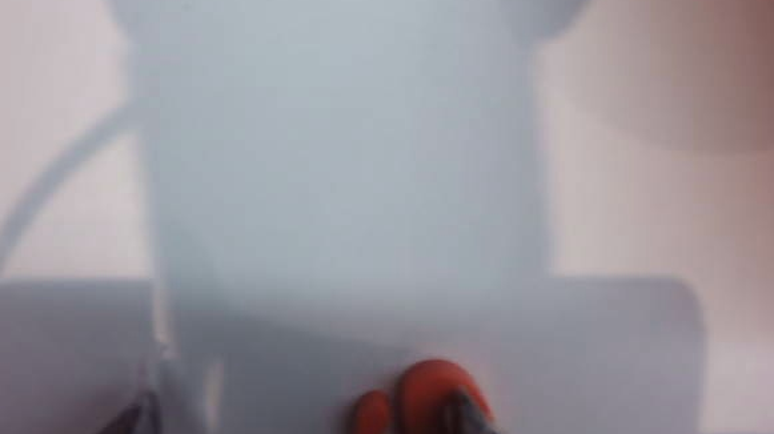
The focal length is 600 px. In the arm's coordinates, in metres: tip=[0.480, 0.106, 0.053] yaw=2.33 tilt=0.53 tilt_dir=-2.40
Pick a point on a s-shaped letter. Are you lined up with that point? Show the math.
S-shaped letter: at (412, 429)
Going straight down, the gripper lands at: (309, 376)
Error right in the picture ≈ 0.018 m
Error up in the picture ≈ -0.007 m
Picture right, in the arm's axes = (cos(yaw), sin(yaw)) = (cos(2.33), sin(2.33)) = (-0.688, 0.725)
Picture up, in the arm's axes = (-sin(yaw), cos(yaw)) = (-0.725, -0.688)
Move = error right · picture right + error up · picture up = 0.018 · (-0.688, 0.725) + (-0.007) · (-0.725, -0.688) = (-0.007, 0.018) m
New position = tip + move = (0.480, 0.106) + (-0.007, 0.018) = (0.473, 0.124) m
Distance to move = √((-0.007)² + 0.018²) = 0.019 m
Lined up (within 0.02 m)? 0.019 < 0.02, so yes
